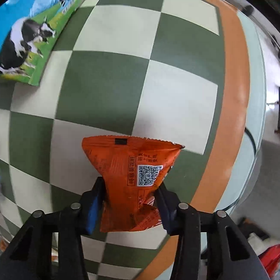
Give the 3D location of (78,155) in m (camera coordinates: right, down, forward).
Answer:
(-0.066, 0.016, 0.132)

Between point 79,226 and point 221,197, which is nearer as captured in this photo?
point 79,226

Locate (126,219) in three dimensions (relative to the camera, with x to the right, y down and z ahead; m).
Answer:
(-0.010, 0.065, 0.094)

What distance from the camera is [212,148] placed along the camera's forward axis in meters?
0.14

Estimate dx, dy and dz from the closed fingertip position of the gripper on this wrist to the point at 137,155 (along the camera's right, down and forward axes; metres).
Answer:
(0.008, -0.032, -0.034)

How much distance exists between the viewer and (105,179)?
93 mm

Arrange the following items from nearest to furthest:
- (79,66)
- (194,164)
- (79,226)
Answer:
1. (79,226)
2. (79,66)
3. (194,164)

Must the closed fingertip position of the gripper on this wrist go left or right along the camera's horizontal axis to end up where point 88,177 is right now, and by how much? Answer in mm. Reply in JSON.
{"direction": "left", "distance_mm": 47}

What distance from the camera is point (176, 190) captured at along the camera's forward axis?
14.5cm

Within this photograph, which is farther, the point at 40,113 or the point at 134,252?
the point at 134,252

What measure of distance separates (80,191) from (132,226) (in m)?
0.08

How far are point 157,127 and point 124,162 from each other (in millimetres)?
57

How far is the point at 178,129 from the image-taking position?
133 millimetres

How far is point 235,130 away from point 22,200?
0.34 metres

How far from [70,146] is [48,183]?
0.06m

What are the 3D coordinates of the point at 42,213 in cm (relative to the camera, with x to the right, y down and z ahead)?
(-6.2, 4.7, 5.9)

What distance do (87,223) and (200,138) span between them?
0.13m

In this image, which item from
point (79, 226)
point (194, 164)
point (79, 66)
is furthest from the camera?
point (194, 164)

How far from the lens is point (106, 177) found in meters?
0.09

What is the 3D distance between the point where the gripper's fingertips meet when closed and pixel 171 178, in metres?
0.05

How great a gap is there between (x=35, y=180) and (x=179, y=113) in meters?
0.20

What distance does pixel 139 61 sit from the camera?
0.12m

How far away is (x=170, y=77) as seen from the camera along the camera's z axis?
0.12m

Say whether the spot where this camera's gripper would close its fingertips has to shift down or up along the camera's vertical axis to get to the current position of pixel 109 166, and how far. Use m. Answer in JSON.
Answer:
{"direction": "up", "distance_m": 0.025}

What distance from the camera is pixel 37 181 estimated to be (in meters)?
0.13

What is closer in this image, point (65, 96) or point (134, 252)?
point (65, 96)

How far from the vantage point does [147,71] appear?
0.12 m
